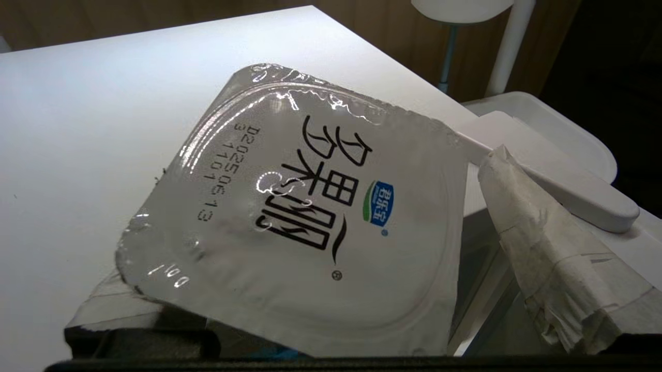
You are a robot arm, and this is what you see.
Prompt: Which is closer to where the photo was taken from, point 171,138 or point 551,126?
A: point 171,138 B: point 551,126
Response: A

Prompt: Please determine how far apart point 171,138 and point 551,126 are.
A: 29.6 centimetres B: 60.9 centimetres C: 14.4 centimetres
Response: B

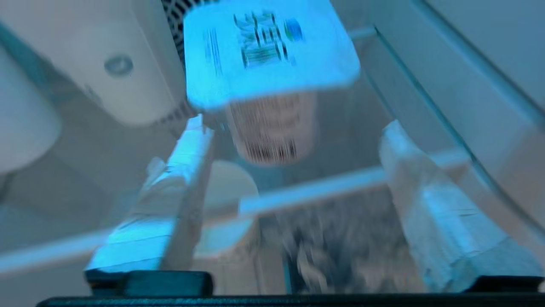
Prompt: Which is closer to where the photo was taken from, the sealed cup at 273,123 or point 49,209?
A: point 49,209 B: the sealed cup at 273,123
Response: B

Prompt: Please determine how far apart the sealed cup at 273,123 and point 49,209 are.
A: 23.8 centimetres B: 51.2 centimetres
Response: A

